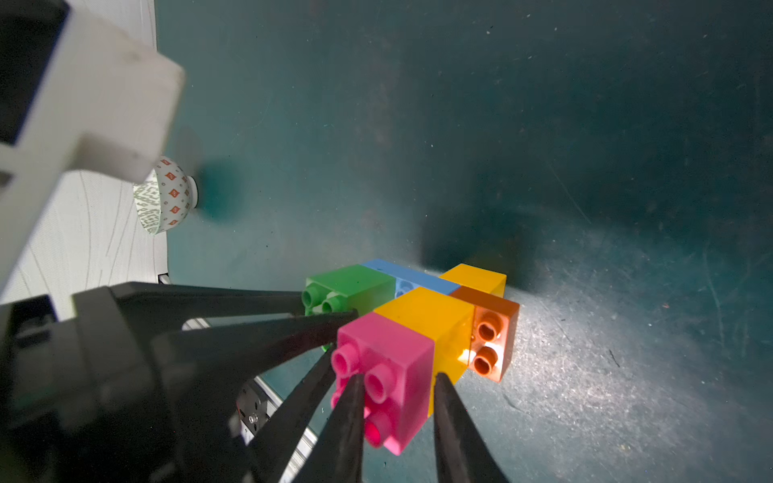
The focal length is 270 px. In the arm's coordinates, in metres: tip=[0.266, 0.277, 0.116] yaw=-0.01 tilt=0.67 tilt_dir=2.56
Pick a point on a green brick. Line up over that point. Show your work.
Green brick: at (355, 287)
Where the gripper would land: (393, 391)
Gap right in the image ≈ -0.046 m
Gap up in the image ≈ 0.020 m
Image right, in the arm's axes = (cos(yaw), sin(yaw)) = (cos(-0.01), sin(-0.01)) = (1.000, -0.010)
Image up, in the arm's axes = (-sin(yaw), cos(yaw)) = (0.010, 1.000)
Move = gap right · image right + gap up · image up = -0.046 · (1.000, -0.010) + 0.020 · (0.010, 1.000) = (-0.046, 0.020) m
Goal = tip + move = (0.266, 0.277) + (-0.046, 0.020) = (0.220, 0.297) m
Length of the move = √((-0.046)² + 0.020²) = 0.050 m
Lined up to begin with (within 0.02 m)? 0.050 ≥ 0.02, so no
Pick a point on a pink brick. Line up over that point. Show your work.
Pink brick: at (382, 351)
Where the gripper would land: (393, 391)
Gap right in the image ≈ -0.001 m
Gap up in the image ≈ 0.016 m
Image right, in the arm's axes = (cos(yaw), sin(yaw)) = (cos(-0.01), sin(-0.01)) = (1.000, -0.010)
Image up, in the arm's axes = (-sin(yaw), cos(yaw)) = (0.010, 1.000)
Move = gap right · image right + gap up · image up = -0.001 · (1.000, -0.010) + 0.016 · (0.010, 1.000) = (-0.001, 0.016) m
Goal = tip + move = (0.266, 0.277) + (-0.001, 0.016) = (0.265, 0.293) m
Length of the move = √((-0.001)² + 0.016²) = 0.016 m
Lined up to begin with (within 0.02 m)? 0.016 < 0.02, so yes
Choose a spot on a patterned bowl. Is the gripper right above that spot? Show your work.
Patterned bowl: at (167, 195)
Where the gripper would land: (393, 391)
Gap right in the image ≈ -0.430 m
Gap up in the image ≈ 0.070 m
Image right, in the arm's axes = (cos(yaw), sin(yaw)) = (cos(-0.01), sin(-0.01)) = (1.000, -0.010)
Image up, in the arm's axes = (-sin(yaw), cos(yaw)) = (0.010, 1.000)
Move = gap right · image right + gap up · image up = -0.430 · (1.000, -0.010) + 0.070 · (0.010, 1.000) = (-0.429, 0.074) m
Goal = tip + move = (0.266, 0.277) + (-0.429, 0.074) = (-0.163, 0.351) m
Length of the move = √((-0.429)² + 0.074²) = 0.435 m
Lined up (within 0.02 m)? 0.435 ≥ 0.02, so no
